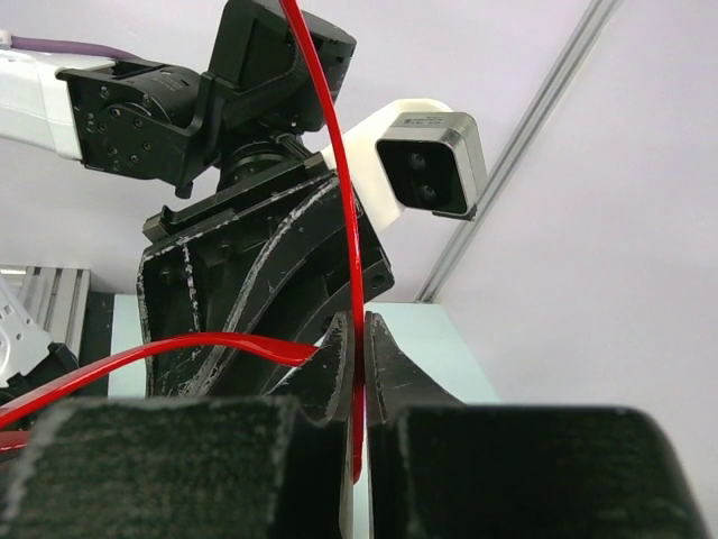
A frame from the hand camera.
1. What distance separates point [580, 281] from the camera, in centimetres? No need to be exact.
75 centimetres
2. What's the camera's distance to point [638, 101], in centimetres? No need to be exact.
68 centimetres
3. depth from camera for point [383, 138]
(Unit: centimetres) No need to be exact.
21 centimetres
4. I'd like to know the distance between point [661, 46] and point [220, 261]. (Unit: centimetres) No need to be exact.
76 centimetres
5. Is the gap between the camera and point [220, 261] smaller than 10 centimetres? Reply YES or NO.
NO
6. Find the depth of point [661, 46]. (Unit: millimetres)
653 millimetres
